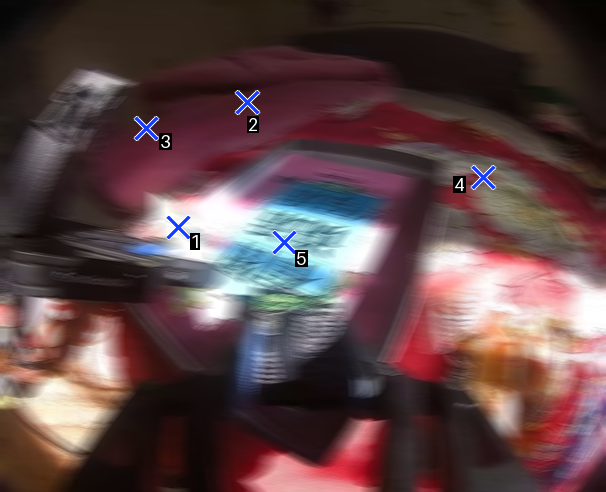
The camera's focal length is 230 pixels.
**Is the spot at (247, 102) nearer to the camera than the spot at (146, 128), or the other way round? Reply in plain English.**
The spot at (146, 128) is nearer.

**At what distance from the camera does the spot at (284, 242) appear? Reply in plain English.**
Close to 20.2 centimetres.

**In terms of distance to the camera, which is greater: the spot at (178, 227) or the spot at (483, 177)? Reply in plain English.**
The spot at (483, 177) sits farther back.

